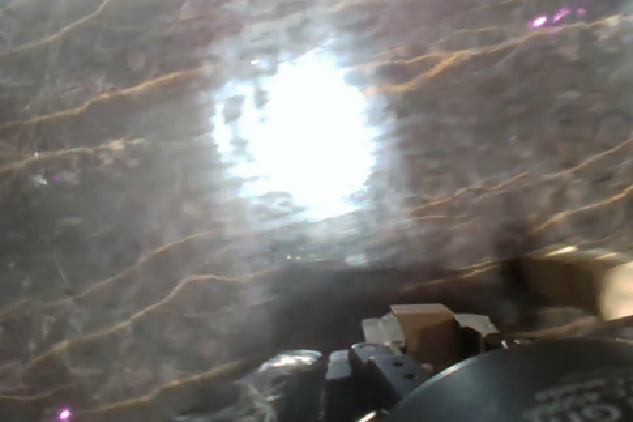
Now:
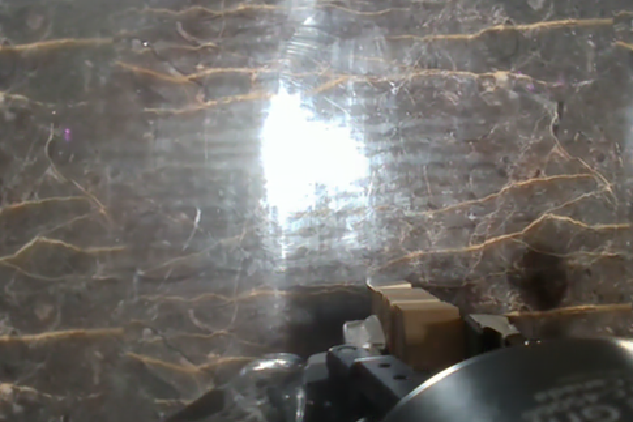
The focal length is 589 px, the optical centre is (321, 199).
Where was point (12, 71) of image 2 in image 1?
[126, 116]
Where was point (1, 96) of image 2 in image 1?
[121, 143]
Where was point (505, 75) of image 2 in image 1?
[618, 21]
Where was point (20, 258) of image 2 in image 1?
[175, 301]
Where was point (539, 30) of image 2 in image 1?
out of view
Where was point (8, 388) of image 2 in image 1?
out of view
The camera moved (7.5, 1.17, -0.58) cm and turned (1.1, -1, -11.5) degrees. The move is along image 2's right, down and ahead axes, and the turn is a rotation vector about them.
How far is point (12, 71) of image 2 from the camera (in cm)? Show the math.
In image 1: (126, 116)
Lens distortion: small
Corrected for the turn = (126, 116) rotated by (-1.1, 1, 11.5) degrees = (157, 92)
Parallax in x = 157 − 12 = 145 px
Pixels from centre = 157 − 321 = -164 px
Depth = (focal length × move right − pixels from centre × move ahead) / parallax = (589 × 7.5 − (-164) × (-0.58)) / 145 = (4417.5 − 95.12) / 145 = 4322.38 / 145 = 29.8 cm
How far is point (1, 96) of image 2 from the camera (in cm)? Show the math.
In image 1: (121, 143)
Lens distortion: small
Corrected for the turn = (121, 143) rotated by (-1.1, 1, 11.5) degrees = (147, 117)
Parallax in x = 147 − 1 = 146 px
Pixels from centre = 147 − 321 = -174 px
Depth = (focal length × move right − pixels from centre × move ahead) / parallax = (589 × 7.5 − (-174) × (-0.58)) / 146 = (4417.5 − 100.92) / 146 = 4316.58 / 146 = 29.6 cm
